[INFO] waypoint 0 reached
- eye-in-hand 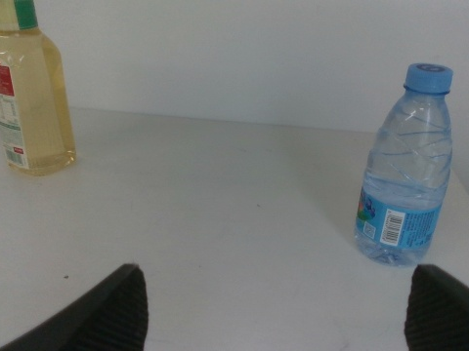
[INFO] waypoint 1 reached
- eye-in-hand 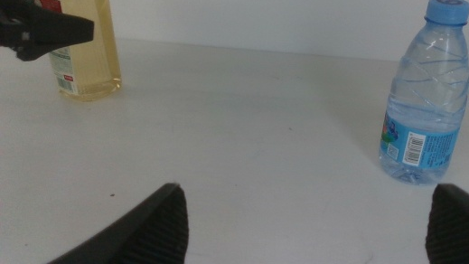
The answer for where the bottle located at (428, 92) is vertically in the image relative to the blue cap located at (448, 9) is down.
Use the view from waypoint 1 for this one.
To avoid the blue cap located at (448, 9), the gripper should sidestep left.
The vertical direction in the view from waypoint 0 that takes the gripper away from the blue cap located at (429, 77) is down.
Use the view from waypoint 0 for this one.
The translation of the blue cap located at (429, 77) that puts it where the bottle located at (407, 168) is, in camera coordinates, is 5mm to the left, 64mm down and 30mm forward.
